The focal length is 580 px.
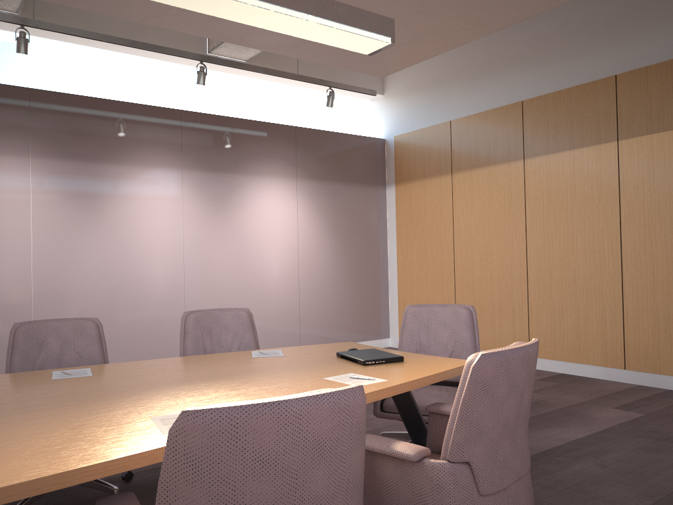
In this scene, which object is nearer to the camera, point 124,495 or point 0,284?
point 124,495

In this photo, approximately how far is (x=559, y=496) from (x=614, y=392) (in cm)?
268

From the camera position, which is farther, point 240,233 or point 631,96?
point 240,233

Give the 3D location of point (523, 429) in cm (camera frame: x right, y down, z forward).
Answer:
(67, 63, 208)

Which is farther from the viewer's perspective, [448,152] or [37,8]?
[448,152]

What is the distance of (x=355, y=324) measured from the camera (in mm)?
8122

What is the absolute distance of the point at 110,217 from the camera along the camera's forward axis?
6.18m

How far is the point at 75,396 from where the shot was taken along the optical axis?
226cm

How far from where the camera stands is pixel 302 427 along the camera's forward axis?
4.25 ft

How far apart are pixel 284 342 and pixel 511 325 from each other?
279 cm

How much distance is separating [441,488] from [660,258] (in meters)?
4.53

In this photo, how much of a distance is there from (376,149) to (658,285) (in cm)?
425

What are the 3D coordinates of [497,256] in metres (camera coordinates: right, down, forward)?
(1.92, 0.05, 6.93)

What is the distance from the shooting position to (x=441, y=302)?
25.1 feet

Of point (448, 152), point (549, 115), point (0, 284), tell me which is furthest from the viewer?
point (448, 152)

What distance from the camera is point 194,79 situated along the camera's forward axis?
23.4 ft

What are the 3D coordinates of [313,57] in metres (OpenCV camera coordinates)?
(-0.20, -1.75, 5.25)

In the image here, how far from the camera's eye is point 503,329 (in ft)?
22.6

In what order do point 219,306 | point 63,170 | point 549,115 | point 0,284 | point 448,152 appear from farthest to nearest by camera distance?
point 448,152 > point 219,306 > point 549,115 > point 63,170 > point 0,284

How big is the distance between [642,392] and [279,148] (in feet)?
16.0

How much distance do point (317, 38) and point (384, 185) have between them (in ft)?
18.3

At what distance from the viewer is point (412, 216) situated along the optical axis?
809 centimetres

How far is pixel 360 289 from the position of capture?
8.19 meters
